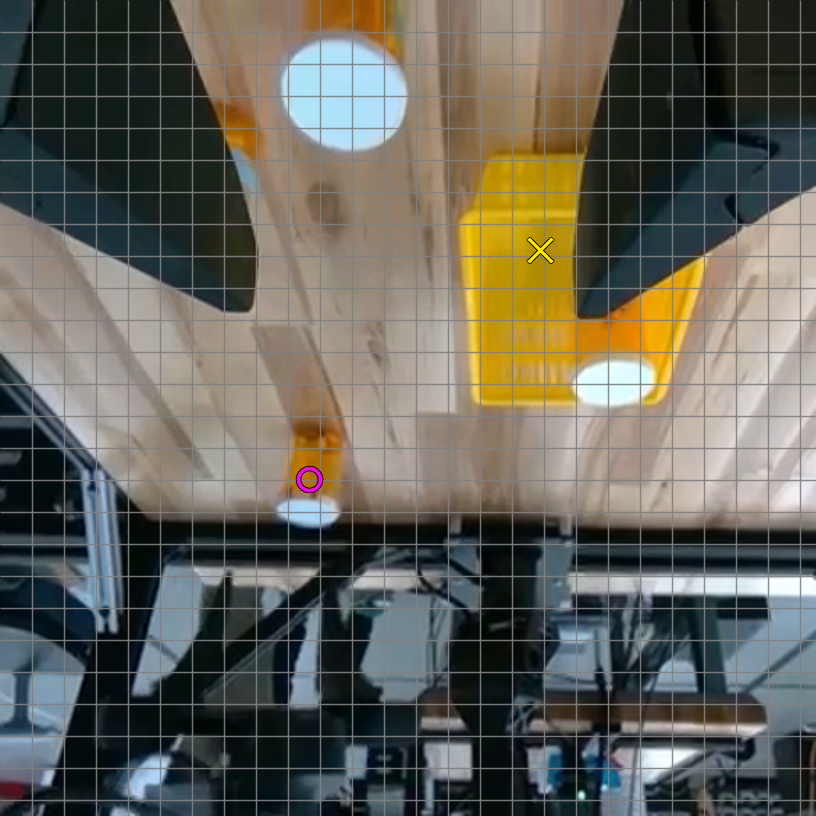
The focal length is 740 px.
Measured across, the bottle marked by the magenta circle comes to 1.7 inches.
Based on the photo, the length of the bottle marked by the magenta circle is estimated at 3.0 inches.
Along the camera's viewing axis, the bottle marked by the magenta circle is 22.3 inches out.
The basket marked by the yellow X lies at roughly 16.3 inches from the camera.
